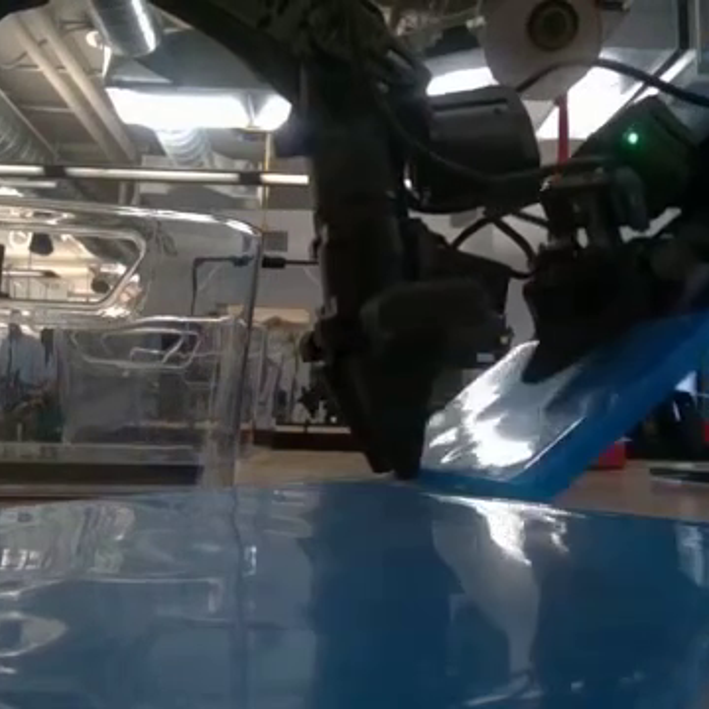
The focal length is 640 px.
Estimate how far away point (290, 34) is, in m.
0.366
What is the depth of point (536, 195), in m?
0.370
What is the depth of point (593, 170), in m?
0.351
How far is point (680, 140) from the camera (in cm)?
42.3
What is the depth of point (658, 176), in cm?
40.6
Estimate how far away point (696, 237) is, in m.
0.384
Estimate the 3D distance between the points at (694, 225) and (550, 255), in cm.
8.4
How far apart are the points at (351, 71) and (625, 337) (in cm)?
22.5
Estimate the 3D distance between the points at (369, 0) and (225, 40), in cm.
9.7
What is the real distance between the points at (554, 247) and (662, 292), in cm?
7.7
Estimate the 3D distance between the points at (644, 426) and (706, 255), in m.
0.112
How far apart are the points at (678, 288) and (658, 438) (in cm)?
10.6
